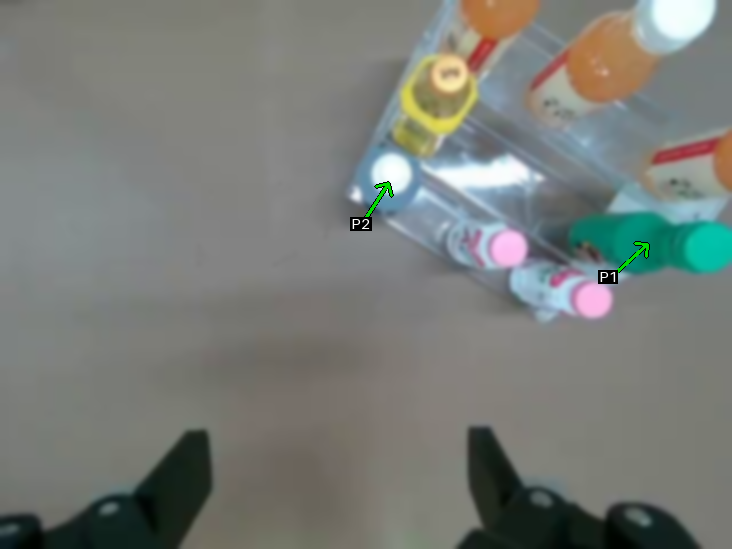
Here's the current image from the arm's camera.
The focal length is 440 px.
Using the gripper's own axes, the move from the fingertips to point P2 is three centimetres right, eleven centimetres up and thirty centimetres forward.
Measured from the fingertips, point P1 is forty centimetres away.
